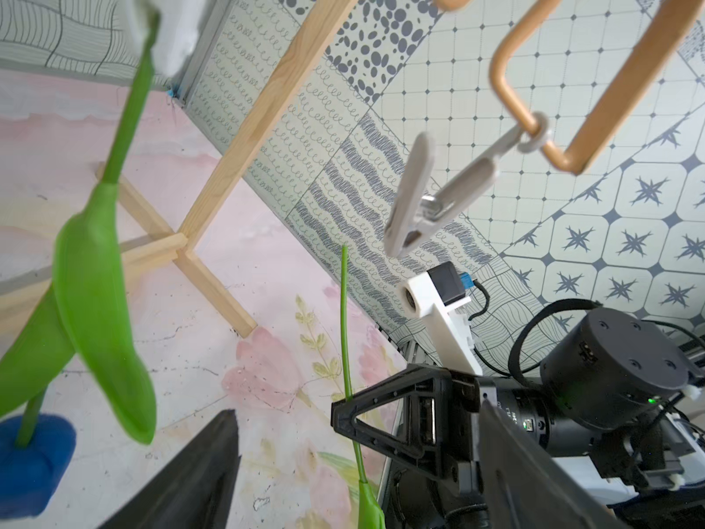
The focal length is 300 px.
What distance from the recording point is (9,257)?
27.9 cm

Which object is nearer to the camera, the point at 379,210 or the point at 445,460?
the point at 445,460

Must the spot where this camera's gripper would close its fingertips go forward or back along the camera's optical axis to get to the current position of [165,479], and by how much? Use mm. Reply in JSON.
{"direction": "back", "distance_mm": 27}

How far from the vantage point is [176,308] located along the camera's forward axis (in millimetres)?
357

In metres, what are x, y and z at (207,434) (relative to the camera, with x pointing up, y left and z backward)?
(-0.044, 0.040, -0.084)

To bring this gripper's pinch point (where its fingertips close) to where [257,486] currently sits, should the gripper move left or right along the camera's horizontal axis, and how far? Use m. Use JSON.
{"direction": "left", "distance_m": 0.099}

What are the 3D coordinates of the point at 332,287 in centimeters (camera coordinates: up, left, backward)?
(-4.2, 3.9, -59.2)

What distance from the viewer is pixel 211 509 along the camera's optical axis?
83 mm

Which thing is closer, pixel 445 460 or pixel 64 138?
pixel 445 460

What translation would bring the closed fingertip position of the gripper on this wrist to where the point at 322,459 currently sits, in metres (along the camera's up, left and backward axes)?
(-0.177, 0.040, -0.278)

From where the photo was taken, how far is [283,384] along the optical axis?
0.397 meters

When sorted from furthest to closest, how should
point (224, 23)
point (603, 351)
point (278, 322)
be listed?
point (224, 23)
point (278, 322)
point (603, 351)

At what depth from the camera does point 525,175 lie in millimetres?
497

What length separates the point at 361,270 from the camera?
67.3 centimetres

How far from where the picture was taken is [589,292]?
53.2 cm

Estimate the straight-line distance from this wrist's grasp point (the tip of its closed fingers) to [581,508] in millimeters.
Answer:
57

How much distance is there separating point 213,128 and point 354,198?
1.185 ft

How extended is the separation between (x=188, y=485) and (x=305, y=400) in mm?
358

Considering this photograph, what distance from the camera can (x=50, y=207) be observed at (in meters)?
0.326

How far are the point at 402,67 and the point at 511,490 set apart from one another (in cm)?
56.9

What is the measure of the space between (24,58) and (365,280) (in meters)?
0.632

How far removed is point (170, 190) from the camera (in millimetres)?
453

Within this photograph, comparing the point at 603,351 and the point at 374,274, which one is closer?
the point at 603,351

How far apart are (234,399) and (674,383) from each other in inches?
14.88

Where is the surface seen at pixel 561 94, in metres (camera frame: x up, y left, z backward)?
(0.244, -0.322, -0.443)

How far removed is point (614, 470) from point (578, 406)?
2.92 inches

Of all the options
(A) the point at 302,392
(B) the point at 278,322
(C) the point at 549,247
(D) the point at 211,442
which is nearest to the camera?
(D) the point at 211,442
